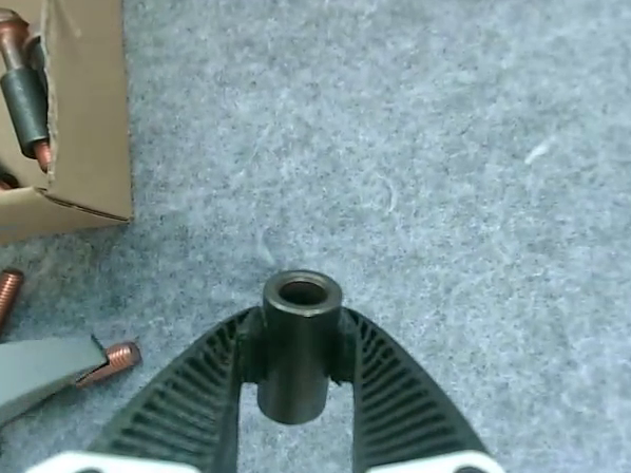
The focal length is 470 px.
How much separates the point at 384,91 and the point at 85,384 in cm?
16.5

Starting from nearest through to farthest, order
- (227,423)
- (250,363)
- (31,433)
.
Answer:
(227,423) < (250,363) < (31,433)

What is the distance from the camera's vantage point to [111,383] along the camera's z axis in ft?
0.62

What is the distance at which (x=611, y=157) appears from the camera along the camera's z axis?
0.16m

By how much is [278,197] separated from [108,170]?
0.07m

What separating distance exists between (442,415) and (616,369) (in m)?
0.10

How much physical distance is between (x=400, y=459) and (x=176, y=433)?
38mm

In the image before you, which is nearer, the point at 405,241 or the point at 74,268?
the point at 405,241

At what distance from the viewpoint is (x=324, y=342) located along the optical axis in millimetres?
110

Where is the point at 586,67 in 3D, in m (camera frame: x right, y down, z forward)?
(0.098, -0.061, 0.170)

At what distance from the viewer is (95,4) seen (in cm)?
18.7

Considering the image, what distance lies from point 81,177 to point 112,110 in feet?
0.13

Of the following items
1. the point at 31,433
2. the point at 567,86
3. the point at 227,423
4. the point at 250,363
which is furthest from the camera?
the point at 31,433

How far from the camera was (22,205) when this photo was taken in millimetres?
155

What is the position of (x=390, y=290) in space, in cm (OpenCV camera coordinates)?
(2.8, 2.0, 17.3)

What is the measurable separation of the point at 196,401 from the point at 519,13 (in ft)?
0.57

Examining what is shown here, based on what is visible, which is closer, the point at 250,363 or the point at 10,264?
the point at 250,363

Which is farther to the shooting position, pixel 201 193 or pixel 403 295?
pixel 201 193

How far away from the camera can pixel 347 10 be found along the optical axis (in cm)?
19.1

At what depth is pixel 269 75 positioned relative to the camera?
0.637 feet

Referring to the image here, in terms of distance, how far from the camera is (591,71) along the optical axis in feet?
0.56

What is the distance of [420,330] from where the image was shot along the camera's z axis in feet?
0.56

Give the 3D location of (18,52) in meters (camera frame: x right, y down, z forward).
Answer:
(-0.124, -0.077, 0.201)
